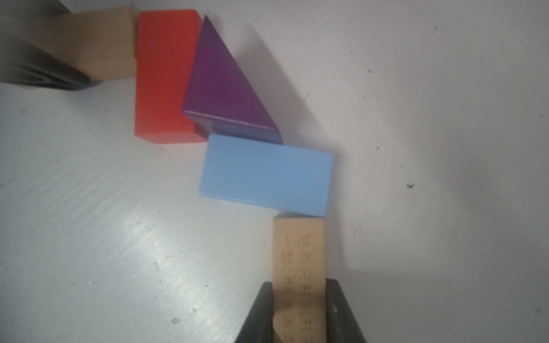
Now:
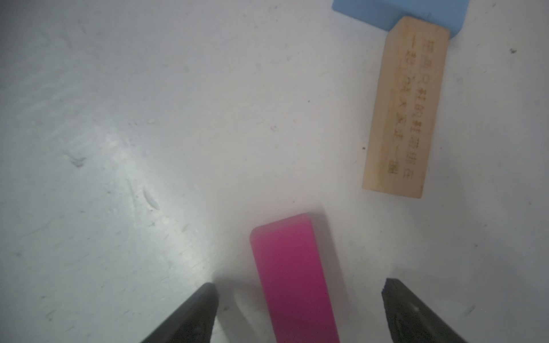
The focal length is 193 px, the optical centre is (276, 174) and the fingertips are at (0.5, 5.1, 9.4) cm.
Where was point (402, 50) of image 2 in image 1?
[277, 251]
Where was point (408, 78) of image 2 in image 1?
[288, 277]
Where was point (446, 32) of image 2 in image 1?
[319, 221]
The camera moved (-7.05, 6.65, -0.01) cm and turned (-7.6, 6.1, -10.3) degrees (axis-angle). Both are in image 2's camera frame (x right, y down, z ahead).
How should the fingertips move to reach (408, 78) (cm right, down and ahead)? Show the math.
Same point in image 1: (288, 277)
Lens distortion: small
With the camera's turn undone = (288, 277) rotated by (7.6, -6.1, 10.3) degrees = (252, 245)
Shift in y = 245 − 78 = 167 px
Pixels from centre = 245 − 174 = 71 px
Depth = (focal length × move down − pixels from centre × move ahead) / shift = (193 × 6.65 − 71 × (-0.01)) / 167 = (1283.45 − (-0.71)) / 167 = 1284.16 / 167 = 7.7 cm
Right of the camera ≈ 5.2 cm
Down from the camera ≈ -3.6 cm
Offset = (right, down, depth) − fingertips = (5.2, -3.6, 7.7) − (0.5, 5.1, 9.4) = (4.7, -8.7, -1.7) cm
Between the fingers? no
